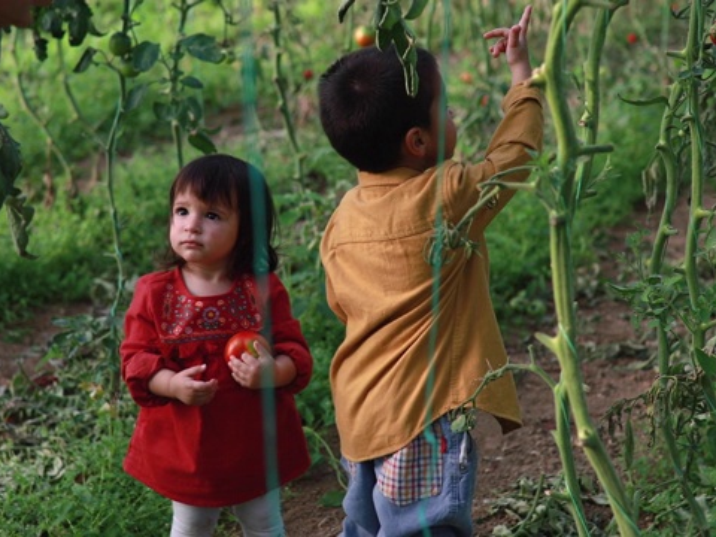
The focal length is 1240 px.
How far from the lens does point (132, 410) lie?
3156 mm

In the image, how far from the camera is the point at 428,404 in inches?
81.2

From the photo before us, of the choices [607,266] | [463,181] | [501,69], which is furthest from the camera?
[501,69]

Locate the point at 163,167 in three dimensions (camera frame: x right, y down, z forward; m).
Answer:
(-0.76, -0.39, 4.87)

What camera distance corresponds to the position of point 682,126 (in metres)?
2.24

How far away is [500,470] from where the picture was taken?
9.64 ft

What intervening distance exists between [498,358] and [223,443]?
0.56m

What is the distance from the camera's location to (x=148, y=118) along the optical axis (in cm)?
554

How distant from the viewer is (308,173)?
4.85 metres

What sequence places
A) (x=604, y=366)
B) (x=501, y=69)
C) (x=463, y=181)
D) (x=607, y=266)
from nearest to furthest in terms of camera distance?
(x=463, y=181), (x=604, y=366), (x=607, y=266), (x=501, y=69)

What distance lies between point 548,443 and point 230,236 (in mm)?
1117

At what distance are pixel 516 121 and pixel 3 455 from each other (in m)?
1.71

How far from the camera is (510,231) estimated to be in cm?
418

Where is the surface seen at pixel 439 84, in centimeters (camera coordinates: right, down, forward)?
(14, -31, 212)

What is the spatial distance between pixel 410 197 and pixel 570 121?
0.45m

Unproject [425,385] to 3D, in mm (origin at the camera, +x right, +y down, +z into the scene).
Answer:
(114, 196, 2081)

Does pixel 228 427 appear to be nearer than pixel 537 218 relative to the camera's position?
Yes

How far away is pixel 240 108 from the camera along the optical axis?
5765 millimetres

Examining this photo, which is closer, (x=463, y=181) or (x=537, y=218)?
(x=463, y=181)

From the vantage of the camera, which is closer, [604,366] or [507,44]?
[507,44]

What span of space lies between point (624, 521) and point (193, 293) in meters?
0.94

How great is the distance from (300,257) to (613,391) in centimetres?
92

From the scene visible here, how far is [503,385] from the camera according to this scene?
2114mm
